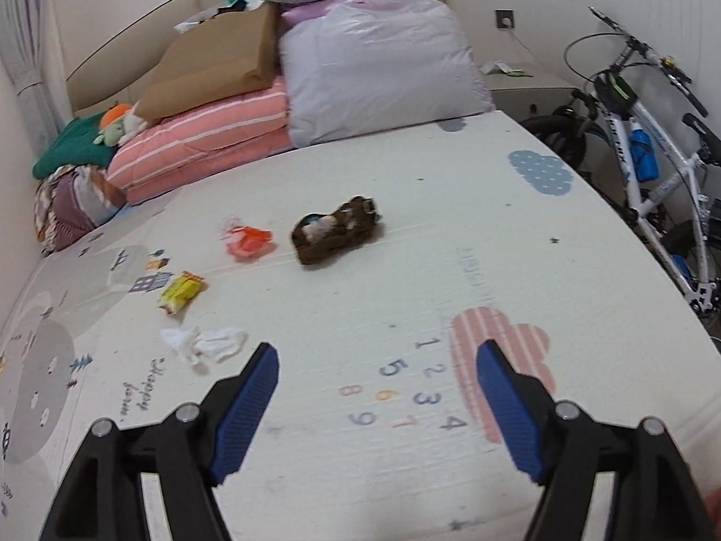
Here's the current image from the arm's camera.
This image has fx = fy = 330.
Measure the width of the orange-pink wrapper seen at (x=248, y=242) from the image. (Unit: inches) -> About 2.1 in across.
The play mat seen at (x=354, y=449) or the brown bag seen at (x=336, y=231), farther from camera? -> It would be the brown bag.
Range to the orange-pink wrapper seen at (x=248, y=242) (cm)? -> 46.9 cm, roughly.
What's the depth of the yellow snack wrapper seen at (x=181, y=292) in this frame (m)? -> 0.424 m, roughly.
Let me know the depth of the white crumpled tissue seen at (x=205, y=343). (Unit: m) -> The camera is 0.372 m from the white crumpled tissue seen at (x=205, y=343).
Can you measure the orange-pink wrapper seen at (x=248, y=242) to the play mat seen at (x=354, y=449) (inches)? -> ~13.2 in
